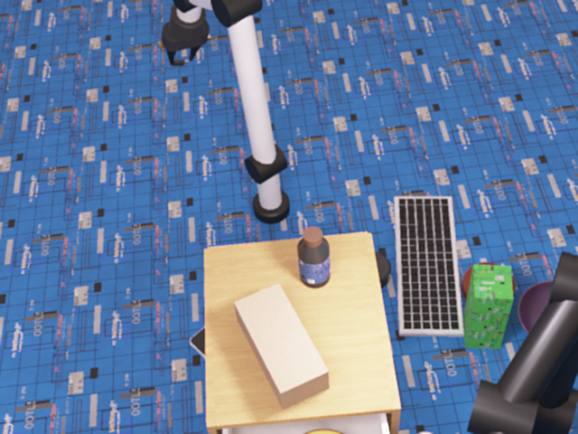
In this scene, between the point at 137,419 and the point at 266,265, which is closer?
the point at 266,265

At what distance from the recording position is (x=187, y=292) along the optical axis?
5.975ft

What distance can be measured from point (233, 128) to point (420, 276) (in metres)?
0.63

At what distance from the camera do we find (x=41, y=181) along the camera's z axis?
6.708ft

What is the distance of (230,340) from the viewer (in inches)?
51.60

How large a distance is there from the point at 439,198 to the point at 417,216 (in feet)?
0.25

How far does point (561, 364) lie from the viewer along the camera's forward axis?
1339 mm

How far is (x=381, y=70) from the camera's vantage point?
2211 millimetres

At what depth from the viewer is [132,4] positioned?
244.6cm

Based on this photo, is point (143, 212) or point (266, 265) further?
point (143, 212)

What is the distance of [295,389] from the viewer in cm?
120.1

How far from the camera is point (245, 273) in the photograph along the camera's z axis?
1386 millimetres

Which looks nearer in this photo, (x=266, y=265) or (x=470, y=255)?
(x=266, y=265)

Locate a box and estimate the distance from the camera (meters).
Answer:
(282, 346), 1.235 meters

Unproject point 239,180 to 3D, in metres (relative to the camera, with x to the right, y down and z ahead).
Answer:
(-0.117, -0.087, 2.007)

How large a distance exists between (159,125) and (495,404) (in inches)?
46.95

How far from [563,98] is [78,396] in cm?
135.3

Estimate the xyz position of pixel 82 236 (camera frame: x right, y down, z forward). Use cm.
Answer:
(-47.3, 4.4, 193.3)
